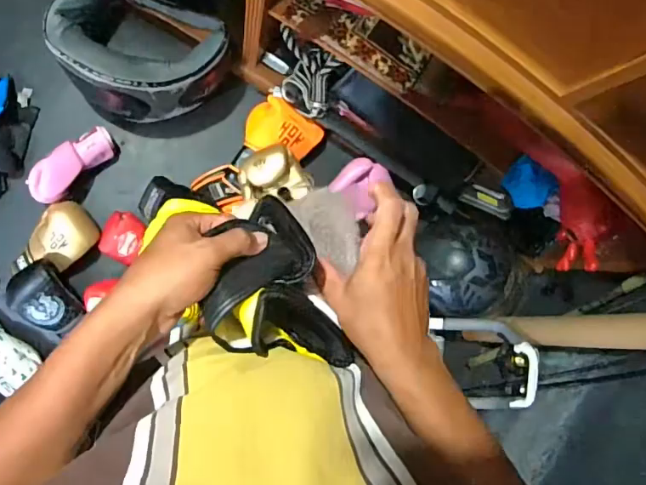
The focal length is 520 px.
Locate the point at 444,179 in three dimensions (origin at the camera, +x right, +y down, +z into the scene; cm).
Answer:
(30.7, -15.6, 128.9)

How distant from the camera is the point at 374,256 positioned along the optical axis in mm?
419

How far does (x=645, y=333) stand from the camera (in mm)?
897

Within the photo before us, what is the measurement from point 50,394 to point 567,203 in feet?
3.279

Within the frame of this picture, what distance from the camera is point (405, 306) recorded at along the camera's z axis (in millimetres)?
420

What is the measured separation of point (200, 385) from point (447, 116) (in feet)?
2.704

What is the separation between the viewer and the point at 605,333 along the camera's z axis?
3.304 feet

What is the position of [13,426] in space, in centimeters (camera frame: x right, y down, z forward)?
(-21.7, 13.6, 31.1)

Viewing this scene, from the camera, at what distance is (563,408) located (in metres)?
1.043

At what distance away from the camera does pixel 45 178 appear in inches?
45.59

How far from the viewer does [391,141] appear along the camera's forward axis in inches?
50.95

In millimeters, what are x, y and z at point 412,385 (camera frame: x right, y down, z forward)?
(72, 114, 403)

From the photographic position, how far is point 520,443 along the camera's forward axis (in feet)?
3.617

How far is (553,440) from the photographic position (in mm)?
1007
